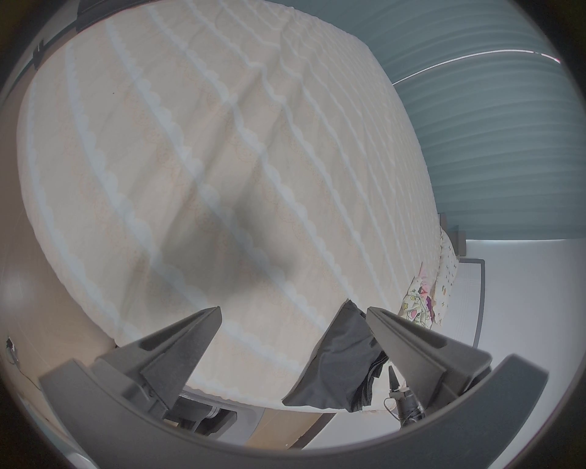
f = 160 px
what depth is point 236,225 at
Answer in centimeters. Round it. 16 cm
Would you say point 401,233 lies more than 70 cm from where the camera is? no
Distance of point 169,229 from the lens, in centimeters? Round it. 12 cm
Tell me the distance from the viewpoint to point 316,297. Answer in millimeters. 218 mm
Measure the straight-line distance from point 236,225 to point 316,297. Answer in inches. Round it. 6 in
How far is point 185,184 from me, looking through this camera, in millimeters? 126 mm
